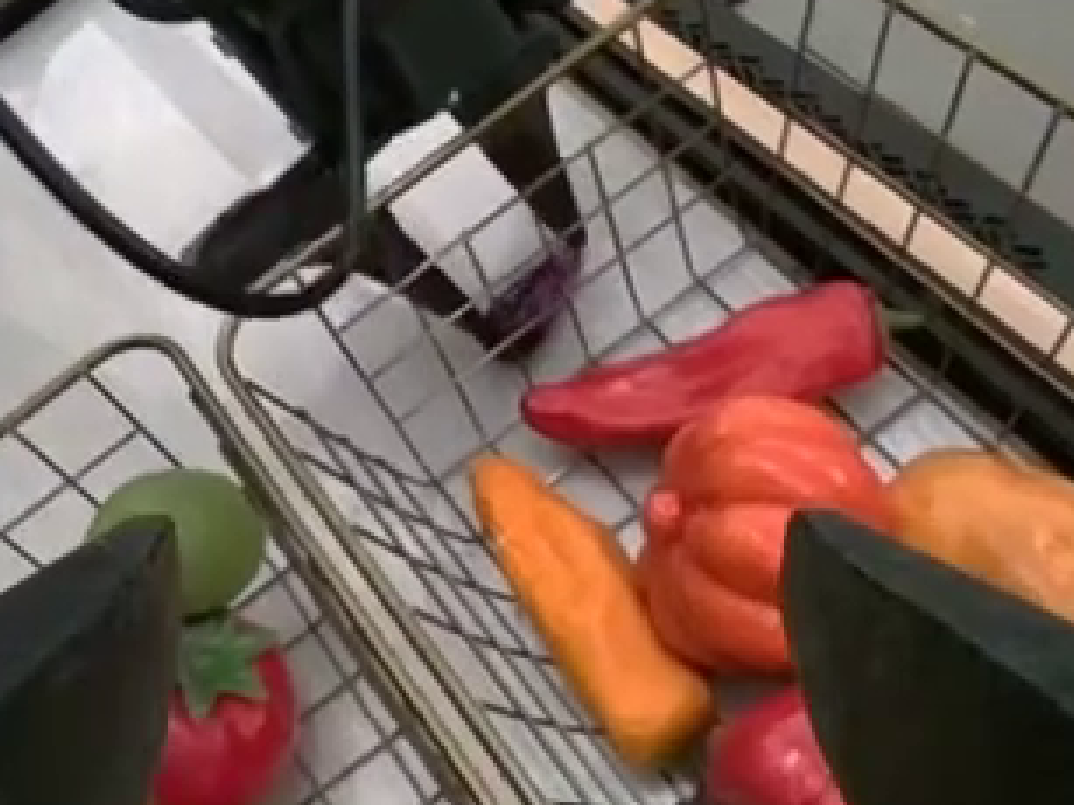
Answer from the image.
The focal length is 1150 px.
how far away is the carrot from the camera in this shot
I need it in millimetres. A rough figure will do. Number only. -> 379
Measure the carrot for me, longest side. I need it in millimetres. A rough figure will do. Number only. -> 116
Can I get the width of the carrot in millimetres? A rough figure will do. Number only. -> 35
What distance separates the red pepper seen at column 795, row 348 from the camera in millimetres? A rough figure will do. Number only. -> 380
